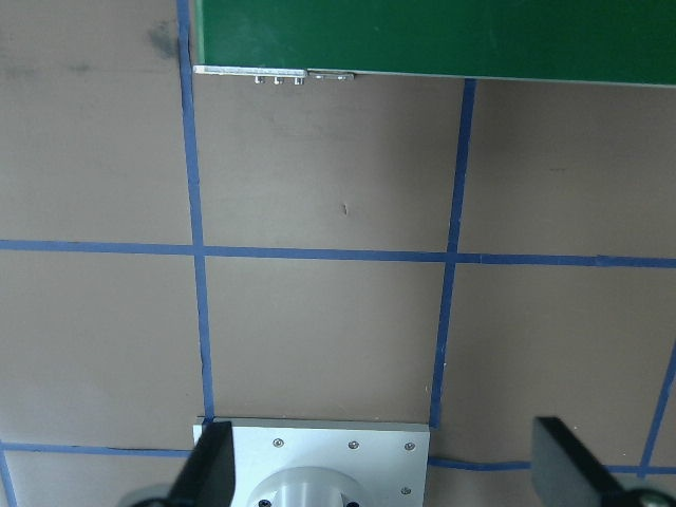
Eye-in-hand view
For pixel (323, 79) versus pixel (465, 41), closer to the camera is pixel (465, 41).
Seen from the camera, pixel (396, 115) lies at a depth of 42.3 centimeters.
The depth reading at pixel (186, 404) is 52.0 centimeters.
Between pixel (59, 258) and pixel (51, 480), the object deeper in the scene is pixel (51, 480).
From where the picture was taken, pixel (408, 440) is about 51.9 centimeters away.
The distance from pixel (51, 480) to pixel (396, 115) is 55.4 centimeters.
